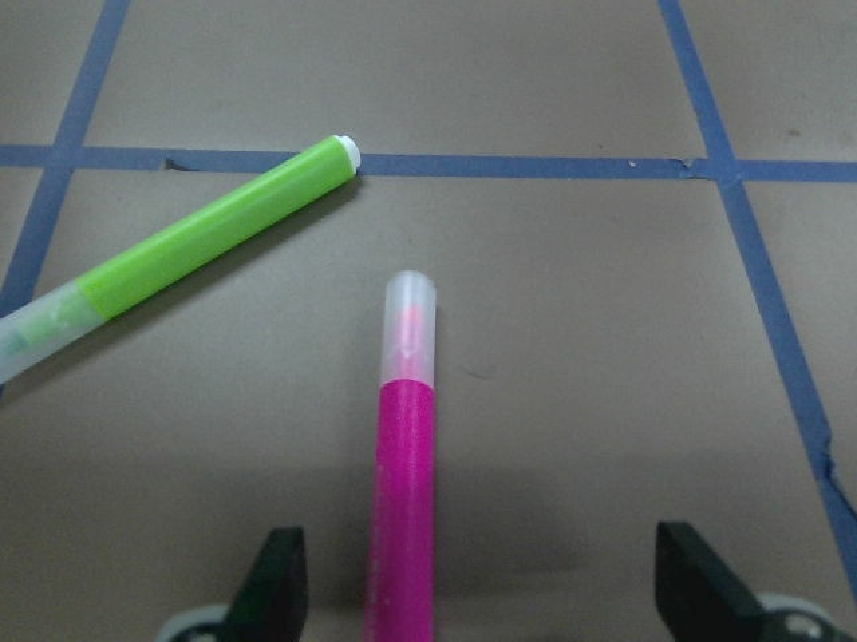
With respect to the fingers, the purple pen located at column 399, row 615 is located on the left.
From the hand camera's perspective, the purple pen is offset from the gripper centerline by 0.9 cm down.
